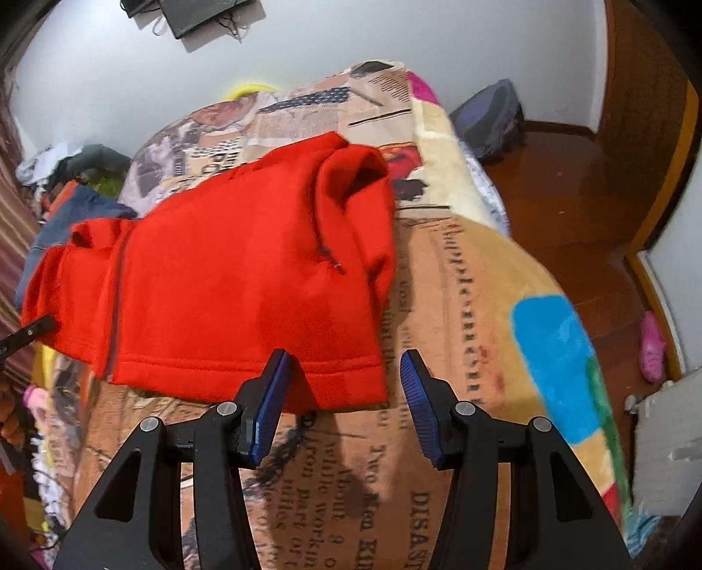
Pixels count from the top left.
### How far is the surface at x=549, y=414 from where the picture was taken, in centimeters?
11.2 centimeters

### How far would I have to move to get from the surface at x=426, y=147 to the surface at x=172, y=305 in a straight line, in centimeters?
43.7 centimeters

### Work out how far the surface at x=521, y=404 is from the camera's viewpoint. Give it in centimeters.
11.9 centimeters

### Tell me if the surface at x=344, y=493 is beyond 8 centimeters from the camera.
yes

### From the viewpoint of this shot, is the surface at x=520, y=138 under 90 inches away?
yes

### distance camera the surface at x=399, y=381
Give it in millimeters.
130 millimeters

